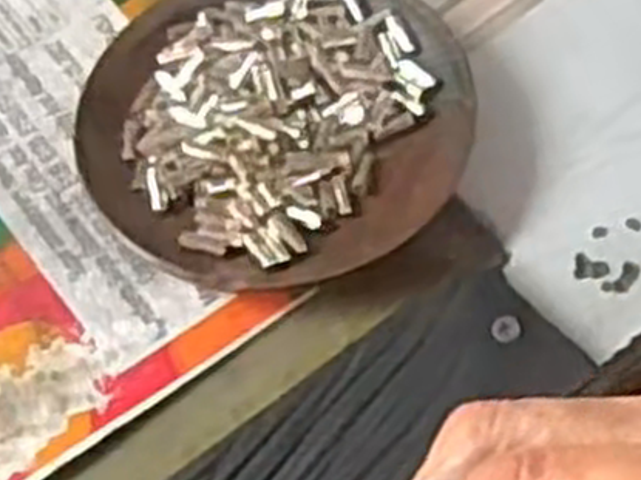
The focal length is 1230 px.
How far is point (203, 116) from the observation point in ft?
1.201

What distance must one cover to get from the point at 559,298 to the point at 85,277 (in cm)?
13.6

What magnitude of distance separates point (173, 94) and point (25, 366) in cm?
9.2

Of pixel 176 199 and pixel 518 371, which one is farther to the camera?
pixel 176 199

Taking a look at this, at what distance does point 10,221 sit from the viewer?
1.214 ft

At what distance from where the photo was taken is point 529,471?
19.6cm

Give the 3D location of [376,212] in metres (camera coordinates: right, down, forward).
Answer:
(0.016, -0.008, 0.353)

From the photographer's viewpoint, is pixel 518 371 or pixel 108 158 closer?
pixel 518 371

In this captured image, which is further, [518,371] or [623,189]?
[623,189]

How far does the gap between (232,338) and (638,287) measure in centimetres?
11.7

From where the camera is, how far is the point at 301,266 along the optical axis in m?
0.343

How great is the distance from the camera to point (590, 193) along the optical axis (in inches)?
14.46

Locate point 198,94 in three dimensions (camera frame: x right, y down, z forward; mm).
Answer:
(-36, -43, 371)

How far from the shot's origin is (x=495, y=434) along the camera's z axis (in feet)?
0.704

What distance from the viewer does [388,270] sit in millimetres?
353

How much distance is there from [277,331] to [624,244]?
0.105m

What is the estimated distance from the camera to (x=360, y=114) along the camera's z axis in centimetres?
36.5

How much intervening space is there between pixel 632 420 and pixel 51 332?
189 mm

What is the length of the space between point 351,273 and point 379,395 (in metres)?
0.042

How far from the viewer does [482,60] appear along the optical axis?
39.3 centimetres

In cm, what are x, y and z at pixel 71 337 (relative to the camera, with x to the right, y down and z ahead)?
(-6.9, 2.7, 34.9)
